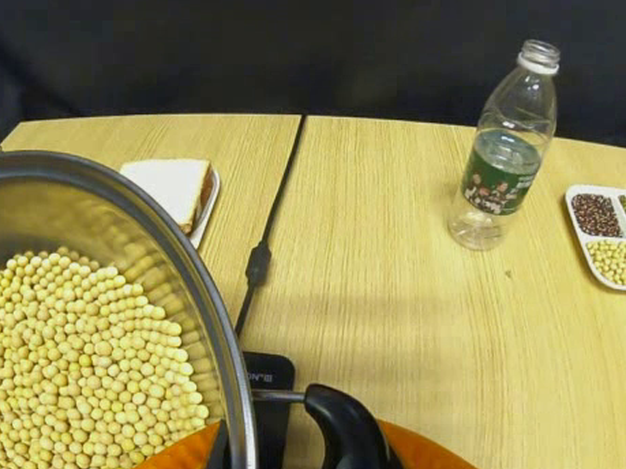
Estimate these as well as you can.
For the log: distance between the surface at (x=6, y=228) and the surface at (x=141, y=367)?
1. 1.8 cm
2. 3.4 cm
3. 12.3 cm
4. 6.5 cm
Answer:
3.
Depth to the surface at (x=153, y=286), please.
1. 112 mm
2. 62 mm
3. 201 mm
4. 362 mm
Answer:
3.
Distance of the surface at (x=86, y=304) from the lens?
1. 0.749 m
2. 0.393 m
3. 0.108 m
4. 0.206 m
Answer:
4.
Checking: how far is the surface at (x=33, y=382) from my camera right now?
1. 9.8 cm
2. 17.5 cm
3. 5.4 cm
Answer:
2.
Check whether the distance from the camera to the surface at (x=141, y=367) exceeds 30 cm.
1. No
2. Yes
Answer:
1.
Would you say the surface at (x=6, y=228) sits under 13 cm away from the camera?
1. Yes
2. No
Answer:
2.
